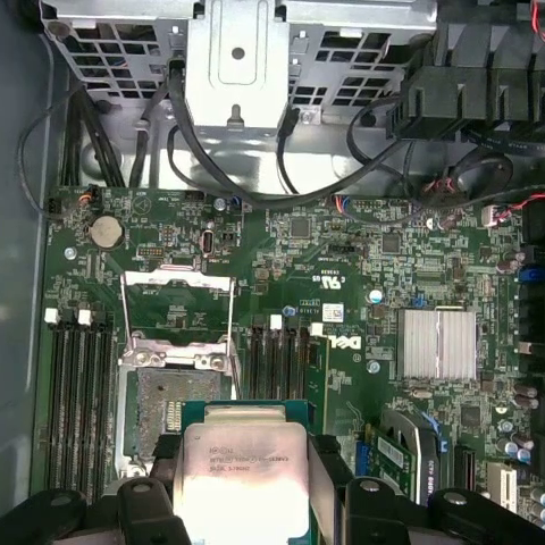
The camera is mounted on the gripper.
Can I get the width of the finned heat sink (centimeters)? Leave out the unit. Answer: 4.7
Distance from the cpu cover at (178,304) to the finned heat sink at (438,344) (centimeters)? Leave out the unit. Answer: 16.1
From where this photo was taken, how far away is the finned heat sink (centimeters)? Leave out the unit. Answer: 27.2
